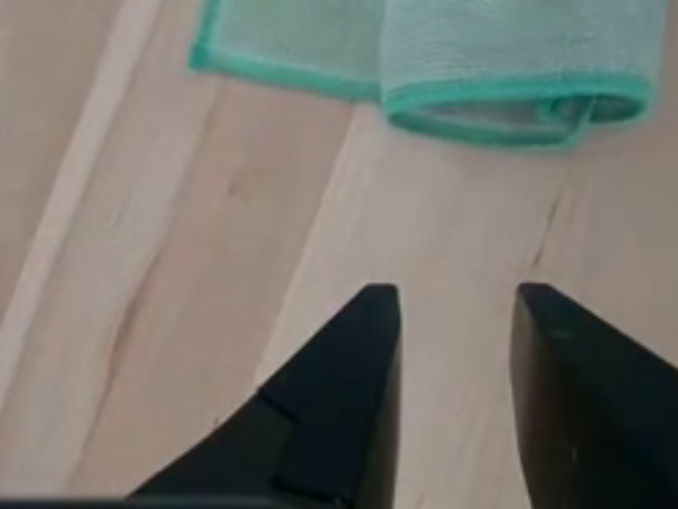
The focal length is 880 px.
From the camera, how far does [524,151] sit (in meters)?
0.291

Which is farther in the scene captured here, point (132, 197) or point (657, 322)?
point (132, 197)

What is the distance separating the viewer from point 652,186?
0.284 metres

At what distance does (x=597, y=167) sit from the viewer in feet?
0.943

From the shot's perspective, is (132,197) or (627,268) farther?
(132,197)

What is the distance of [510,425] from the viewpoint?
0.296 metres

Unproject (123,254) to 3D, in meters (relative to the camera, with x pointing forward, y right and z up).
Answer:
(0.318, -0.076, 0.000)

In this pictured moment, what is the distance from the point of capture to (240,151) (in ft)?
1.013

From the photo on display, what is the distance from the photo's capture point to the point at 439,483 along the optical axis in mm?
301

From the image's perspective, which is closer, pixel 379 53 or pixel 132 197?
pixel 379 53

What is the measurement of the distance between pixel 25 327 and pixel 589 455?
11.25 inches

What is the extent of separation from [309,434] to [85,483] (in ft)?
0.907

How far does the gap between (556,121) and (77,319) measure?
0.182 metres

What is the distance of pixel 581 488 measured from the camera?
77mm

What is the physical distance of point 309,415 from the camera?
74 mm

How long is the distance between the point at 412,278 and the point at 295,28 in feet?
0.314

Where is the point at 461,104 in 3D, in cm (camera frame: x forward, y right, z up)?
(29.4, 4.1, 5.1)

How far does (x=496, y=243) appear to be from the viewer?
29.4 cm

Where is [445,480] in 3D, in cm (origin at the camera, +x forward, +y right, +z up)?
(30.1, 3.6, -7.5)

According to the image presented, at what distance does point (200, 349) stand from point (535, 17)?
0.524 feet

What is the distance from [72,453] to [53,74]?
0.137 m
